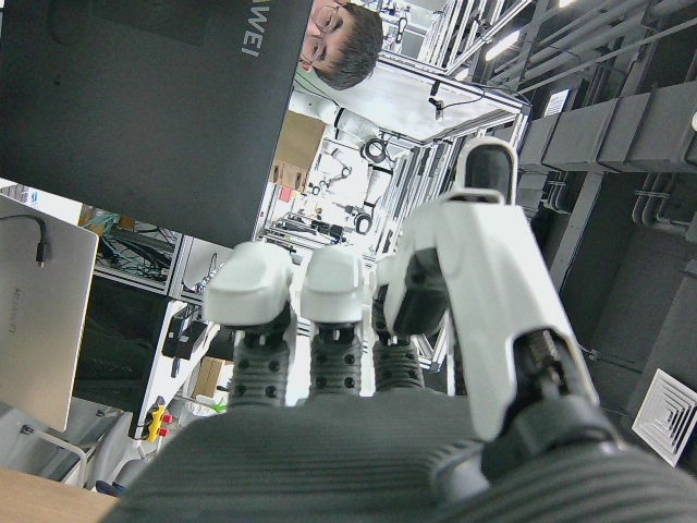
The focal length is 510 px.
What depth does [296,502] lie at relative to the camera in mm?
78

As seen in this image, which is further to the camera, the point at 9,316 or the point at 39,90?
the point at 9,316

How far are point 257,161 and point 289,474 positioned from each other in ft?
1.716

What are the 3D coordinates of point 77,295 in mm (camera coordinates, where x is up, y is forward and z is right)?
(-42, 686, -370)

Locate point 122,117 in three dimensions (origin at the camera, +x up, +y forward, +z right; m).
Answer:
(0.166, 0.566, -0.255)

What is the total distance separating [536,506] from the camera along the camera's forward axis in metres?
0.066

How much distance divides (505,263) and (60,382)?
78.7 cm

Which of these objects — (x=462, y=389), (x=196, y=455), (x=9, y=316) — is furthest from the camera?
(x=9, y=316)

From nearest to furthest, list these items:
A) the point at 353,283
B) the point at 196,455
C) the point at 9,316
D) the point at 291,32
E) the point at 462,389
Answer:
the point at 196,455, the point at 462,389, the point at 353,283, the point at 291,32, the point at 9,316

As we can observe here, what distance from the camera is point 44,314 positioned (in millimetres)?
699

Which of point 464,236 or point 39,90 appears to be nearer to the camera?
point 464,236

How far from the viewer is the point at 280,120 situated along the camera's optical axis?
1.851 feet

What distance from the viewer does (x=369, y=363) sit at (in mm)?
195

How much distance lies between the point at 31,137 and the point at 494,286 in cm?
64.3

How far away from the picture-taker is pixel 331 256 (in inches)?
7.01

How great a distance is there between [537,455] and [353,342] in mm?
107

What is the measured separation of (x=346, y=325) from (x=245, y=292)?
44 millimetres

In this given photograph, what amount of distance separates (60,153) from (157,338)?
1610 millimetres

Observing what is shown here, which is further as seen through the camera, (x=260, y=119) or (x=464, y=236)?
(x=260, y=119)

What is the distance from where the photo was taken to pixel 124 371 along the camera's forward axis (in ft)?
6.991

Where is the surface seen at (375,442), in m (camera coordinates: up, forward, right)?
(-0.031, 0.088, 0.004)

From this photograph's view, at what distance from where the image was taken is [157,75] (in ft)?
1.810

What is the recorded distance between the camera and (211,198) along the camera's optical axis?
0.586m
